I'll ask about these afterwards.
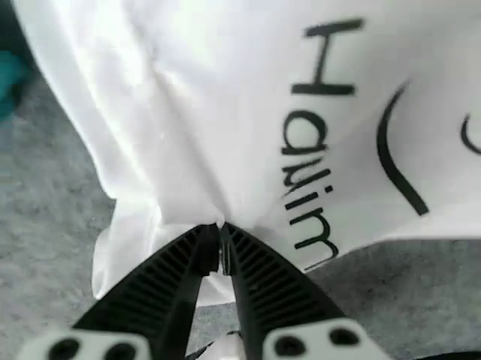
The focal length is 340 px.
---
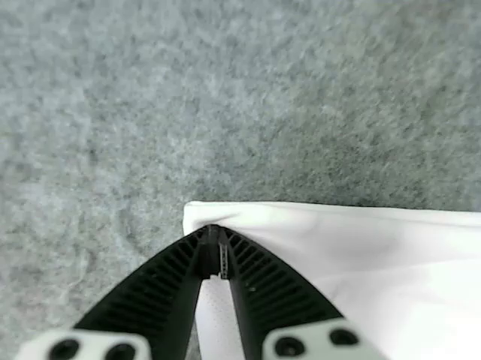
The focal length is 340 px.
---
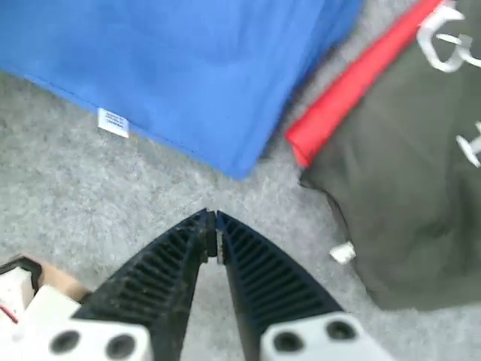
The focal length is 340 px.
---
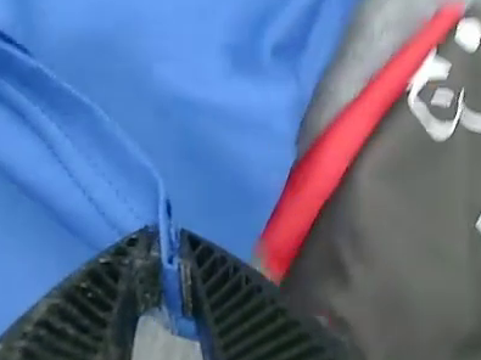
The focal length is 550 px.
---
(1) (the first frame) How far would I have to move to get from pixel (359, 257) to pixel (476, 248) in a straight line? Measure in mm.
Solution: Roughly 62mm.
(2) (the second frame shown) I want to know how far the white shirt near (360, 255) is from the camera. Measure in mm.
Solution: Looks like 123mm.
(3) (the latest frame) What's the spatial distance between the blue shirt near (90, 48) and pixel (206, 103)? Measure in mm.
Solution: Around 48mm.
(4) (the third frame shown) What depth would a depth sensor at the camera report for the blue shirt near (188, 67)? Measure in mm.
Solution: 194mm or so.
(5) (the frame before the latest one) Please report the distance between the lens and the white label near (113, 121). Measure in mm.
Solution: The white label near (113, 121) sits about 202mm away.
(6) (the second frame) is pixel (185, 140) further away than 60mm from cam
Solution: yes
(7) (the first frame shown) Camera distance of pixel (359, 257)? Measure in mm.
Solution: 167mm, roughly.
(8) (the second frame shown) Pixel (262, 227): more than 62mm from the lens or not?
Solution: yes
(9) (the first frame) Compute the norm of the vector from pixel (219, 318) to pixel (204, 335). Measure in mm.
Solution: Straight line: 17mm.
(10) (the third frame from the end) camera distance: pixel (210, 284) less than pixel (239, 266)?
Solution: no
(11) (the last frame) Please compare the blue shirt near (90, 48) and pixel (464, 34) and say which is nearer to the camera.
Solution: I'd say the blue shirt near (90, 48).
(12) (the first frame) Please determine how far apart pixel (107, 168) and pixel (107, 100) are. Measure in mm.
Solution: Roughly 28mm in a straight line.
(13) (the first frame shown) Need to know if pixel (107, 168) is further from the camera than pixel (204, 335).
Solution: no
